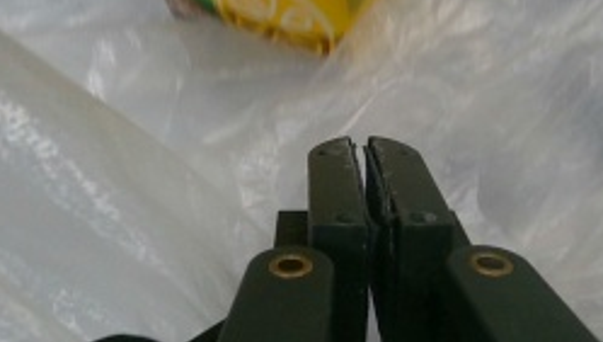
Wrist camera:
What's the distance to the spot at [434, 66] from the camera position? 5.4 inches
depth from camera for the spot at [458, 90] 5.1 inches
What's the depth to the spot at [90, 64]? 6.2 inches
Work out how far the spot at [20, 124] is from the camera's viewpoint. 5.6 inches
